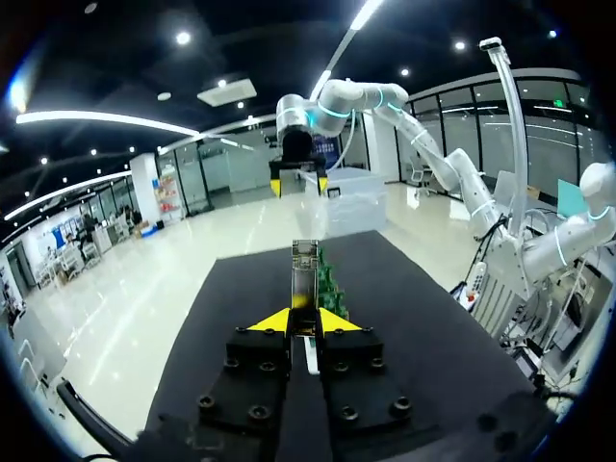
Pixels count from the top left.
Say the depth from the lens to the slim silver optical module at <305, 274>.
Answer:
Roughly 129 mm
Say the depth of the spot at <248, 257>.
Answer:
Roughly 783 mm
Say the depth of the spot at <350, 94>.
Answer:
Roughly 460 mm
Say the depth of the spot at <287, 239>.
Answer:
Roughly 3001 mm
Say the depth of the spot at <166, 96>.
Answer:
Roughly 2007 mm
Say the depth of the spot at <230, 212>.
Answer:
Roughly 5200 mm
